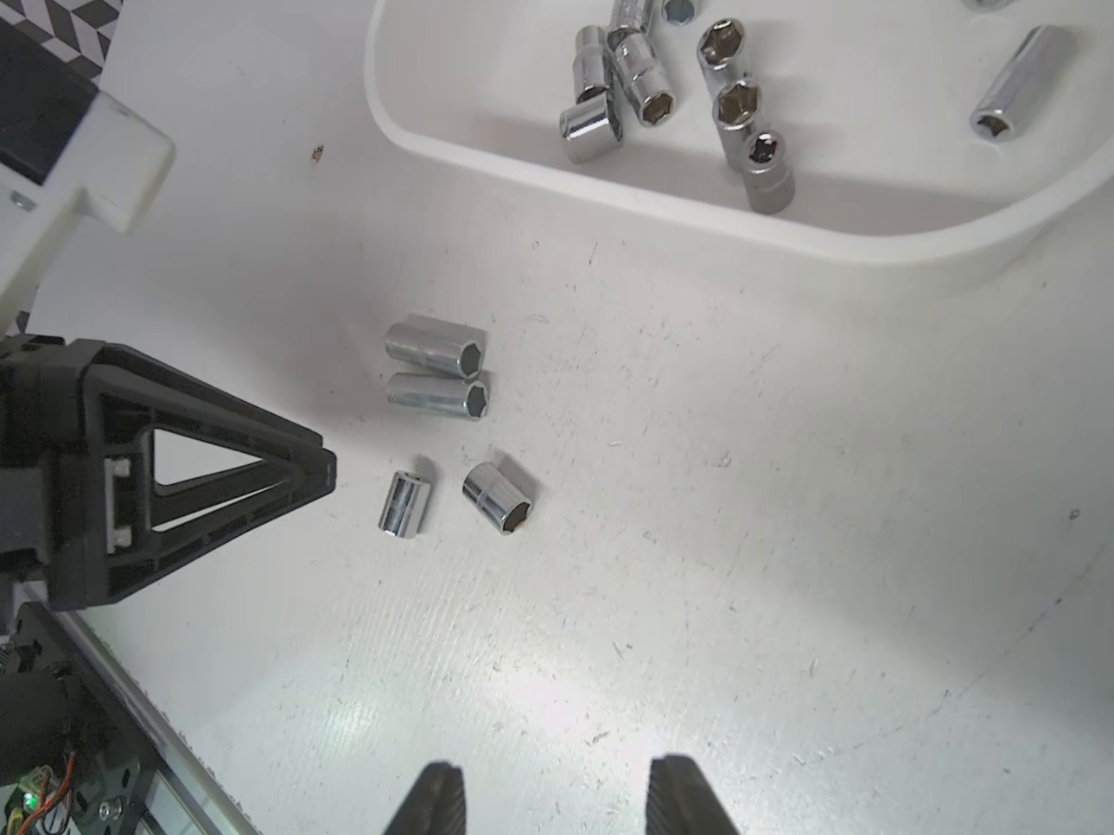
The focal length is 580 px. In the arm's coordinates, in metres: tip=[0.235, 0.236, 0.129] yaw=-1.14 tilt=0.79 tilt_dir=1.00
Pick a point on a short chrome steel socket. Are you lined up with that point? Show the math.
Short chrome steel socket: pixel (1026, 81)
Where the gripper would land if lowered straight down: (684, 665)
Gap right in the picture ≈ 0.104 m
Gap up in the picture ≈ 0.158 m
Picture right, in the arm's axes = (cos(yaw), sin(yaw)) = (cos(-1.14), sin(-1.14)) = (0.418, -0.909)
Picture up, in the arm's axes = (-sin(yaw), cos(yaw)) = (0.909, 0.418)
Move = gap right × picture right + gap up × picture up = 0.104 × (0.418, -0.909) + 0.158 × (0.909, 0.418) = (0.187, -0.028) m
Goal = tip + move = (0.235, 0.236) + (0.187, -0.028) = (0.422, 0.208) m
Length of the move = √(0.187² + (-0.028)²) = 0.189 m
Lined up (within 0.02 m)? 0.189 ≥ 0.02, so no
